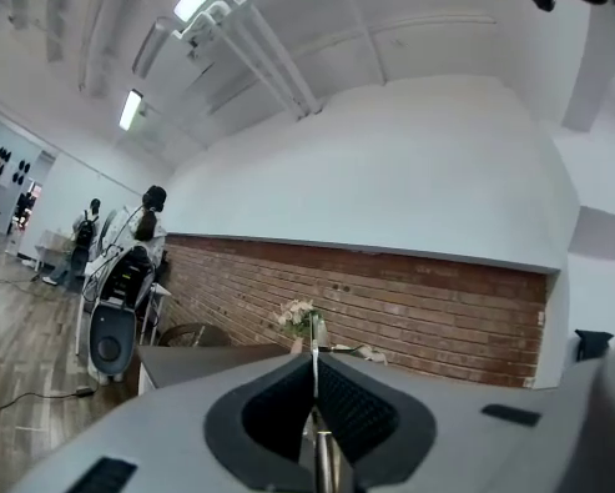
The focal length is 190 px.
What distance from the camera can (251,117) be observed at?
2.241m

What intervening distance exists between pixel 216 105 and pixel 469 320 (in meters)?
3.387

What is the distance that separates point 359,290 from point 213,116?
3045 millimetres

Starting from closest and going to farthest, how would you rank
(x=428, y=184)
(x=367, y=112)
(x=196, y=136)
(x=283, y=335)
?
(x=428, y=184), (x=283, y=335), (x=367, y=112), (x=196, y=136)

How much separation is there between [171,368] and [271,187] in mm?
1378

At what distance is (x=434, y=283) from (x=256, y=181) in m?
1.603

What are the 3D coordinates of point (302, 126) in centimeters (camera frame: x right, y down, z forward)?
(-5.1, -116.3, 166.3)

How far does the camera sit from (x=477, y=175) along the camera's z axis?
0.743m

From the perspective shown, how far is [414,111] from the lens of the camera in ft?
3.543

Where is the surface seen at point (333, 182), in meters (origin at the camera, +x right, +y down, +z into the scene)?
(0.170, -0.417, 1.193)

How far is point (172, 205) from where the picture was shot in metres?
2.898

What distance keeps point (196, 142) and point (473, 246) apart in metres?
4.051

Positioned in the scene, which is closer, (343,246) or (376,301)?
(376,301)

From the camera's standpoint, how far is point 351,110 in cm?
141.0

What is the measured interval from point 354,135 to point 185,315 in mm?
2345

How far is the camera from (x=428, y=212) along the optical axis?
0.824m

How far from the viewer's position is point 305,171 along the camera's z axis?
1379 mm

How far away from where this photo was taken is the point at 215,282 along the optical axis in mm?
1666

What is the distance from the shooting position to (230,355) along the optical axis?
72.7 cm

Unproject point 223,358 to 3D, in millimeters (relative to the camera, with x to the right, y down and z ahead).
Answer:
(-349, 461, 666)

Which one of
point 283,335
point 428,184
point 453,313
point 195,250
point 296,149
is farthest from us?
point 195,250

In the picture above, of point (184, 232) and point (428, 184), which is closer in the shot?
point (428, 184)

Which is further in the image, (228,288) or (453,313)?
(228,288)
